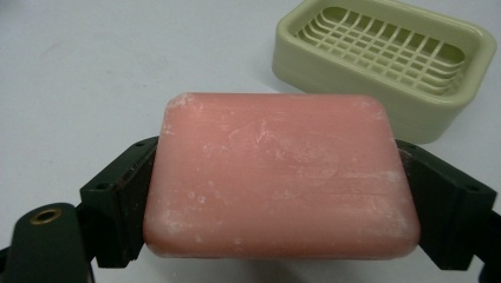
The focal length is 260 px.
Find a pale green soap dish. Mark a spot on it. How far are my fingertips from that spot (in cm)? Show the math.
Where the fingertips would meet: pixel (270, 156), depth: about 11.2 cm
Pale green soap dish: pixel (390, 56), depth: about 17.8 cm
Forward = object depth - fingertip depth = 17.8 - 11.2 = 6.6 cm
Right of the fingertips: about 8.9 cm
Down from the fingertips: about -6.6 cm
Total distance = sqrt(forward^2 + right^2 + down^2) = sqrt(6.6^2 + 8.9^2 + (-6.6)^2) = 12.9 cm
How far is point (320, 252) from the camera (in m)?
0.07
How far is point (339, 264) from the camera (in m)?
0.12
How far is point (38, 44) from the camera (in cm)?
22.8
